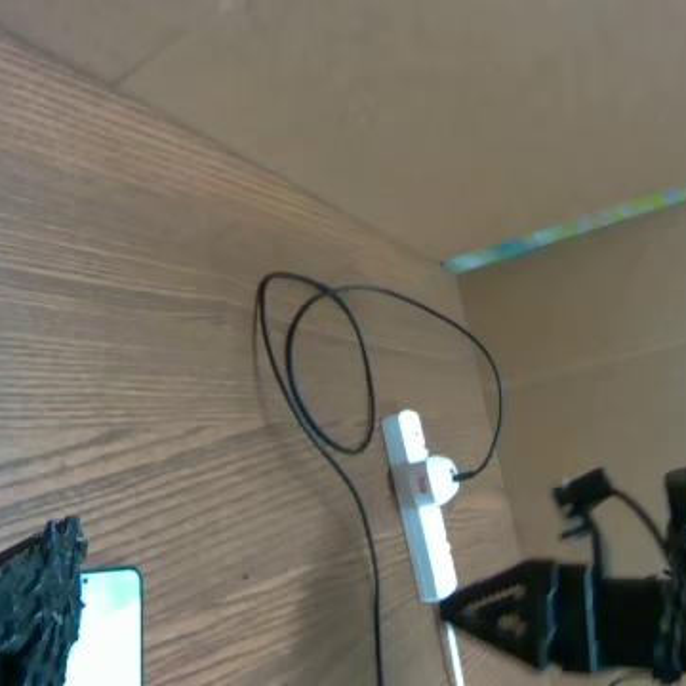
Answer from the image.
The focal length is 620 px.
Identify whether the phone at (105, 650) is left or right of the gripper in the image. Left
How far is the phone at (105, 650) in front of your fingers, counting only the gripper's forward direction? 15.0 cm
